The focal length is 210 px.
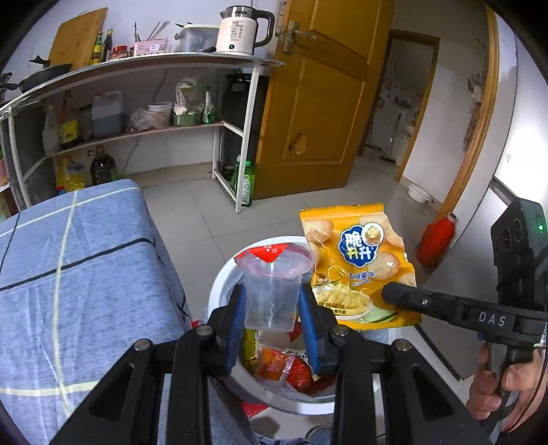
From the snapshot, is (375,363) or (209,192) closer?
(375,363)

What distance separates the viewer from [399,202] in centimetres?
161.7

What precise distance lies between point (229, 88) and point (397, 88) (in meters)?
2.890

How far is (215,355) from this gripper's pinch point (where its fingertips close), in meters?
0.064

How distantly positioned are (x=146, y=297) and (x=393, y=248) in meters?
0.239

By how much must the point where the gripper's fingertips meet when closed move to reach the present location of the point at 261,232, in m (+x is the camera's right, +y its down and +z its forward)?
(-0.042, -0.047, 0.842)

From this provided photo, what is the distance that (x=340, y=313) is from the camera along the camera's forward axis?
15.7 cm

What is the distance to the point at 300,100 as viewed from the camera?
88.8 cm

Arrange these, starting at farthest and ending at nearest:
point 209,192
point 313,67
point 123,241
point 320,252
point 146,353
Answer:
point 209,192, point 313,67, point 123,241, point 320,252, point 146,353

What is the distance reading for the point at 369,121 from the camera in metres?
2.274

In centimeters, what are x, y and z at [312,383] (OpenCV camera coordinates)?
(6.8, 24.1, 27.3)

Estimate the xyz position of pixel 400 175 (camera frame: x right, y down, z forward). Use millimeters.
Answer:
(1518, -694, 2061)

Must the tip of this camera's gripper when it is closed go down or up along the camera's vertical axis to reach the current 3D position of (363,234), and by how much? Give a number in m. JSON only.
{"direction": "up", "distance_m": 0.035}

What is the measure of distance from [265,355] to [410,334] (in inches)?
27.26

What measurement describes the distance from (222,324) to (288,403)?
13.3cm

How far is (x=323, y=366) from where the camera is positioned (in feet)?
0.214

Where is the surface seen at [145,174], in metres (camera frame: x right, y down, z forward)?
(-0.745, -0.360, 1.054)

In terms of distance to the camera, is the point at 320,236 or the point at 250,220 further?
the point at 250,220

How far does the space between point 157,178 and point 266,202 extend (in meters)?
0.684

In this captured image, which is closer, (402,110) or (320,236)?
(320,236)

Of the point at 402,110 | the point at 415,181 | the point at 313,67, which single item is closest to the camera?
the point at 313,67

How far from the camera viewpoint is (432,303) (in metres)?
0.109

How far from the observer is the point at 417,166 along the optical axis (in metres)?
1.858

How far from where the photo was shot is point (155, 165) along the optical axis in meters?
1.067

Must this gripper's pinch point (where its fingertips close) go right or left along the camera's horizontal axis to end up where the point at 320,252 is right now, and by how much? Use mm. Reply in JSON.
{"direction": "right", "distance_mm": 46}

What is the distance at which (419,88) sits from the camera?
7.048ft

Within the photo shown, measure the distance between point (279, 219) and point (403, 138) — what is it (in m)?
3.159
